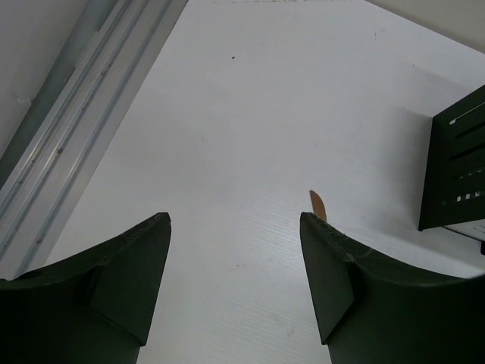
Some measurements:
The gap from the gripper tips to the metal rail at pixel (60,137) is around 33 cm.
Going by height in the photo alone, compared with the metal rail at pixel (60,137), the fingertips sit lower.
